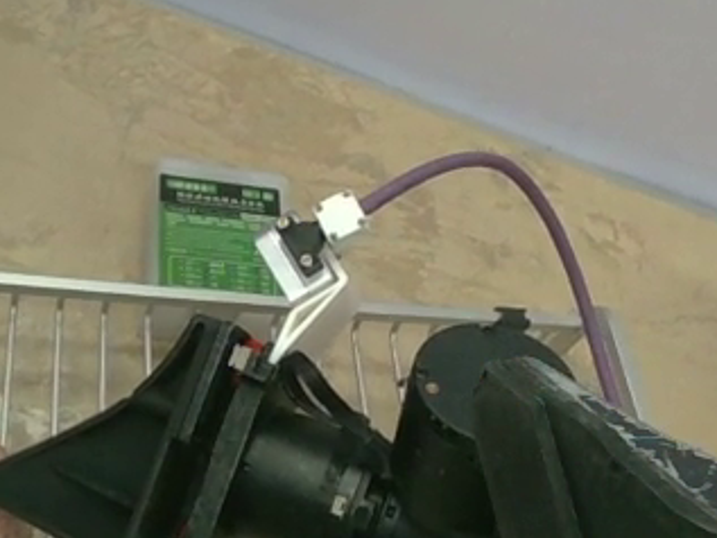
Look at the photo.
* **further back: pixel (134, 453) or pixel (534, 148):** Pixel (534, 148)
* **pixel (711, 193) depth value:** 81 centimetres
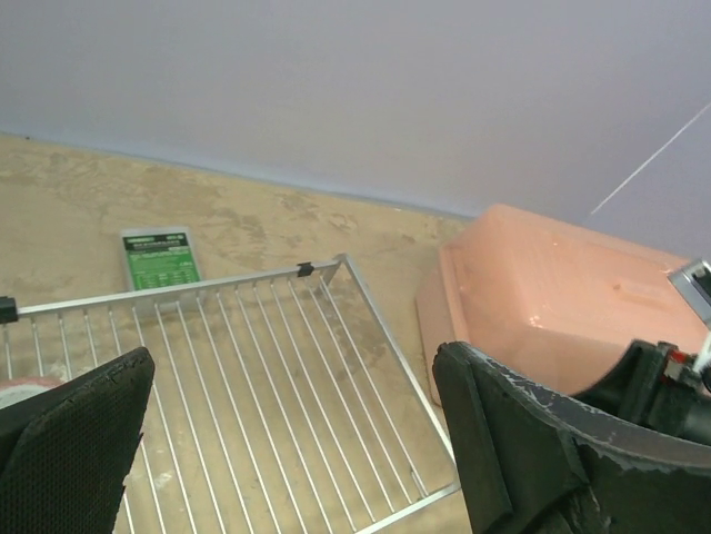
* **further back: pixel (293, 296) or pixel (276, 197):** Pixel (276, 197)
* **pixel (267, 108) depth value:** 70 centimetres
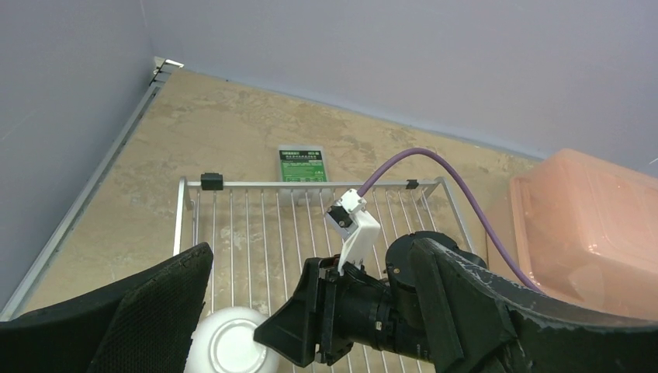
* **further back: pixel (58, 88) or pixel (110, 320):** Pixel (58, 88)
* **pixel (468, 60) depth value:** 65 centimetres
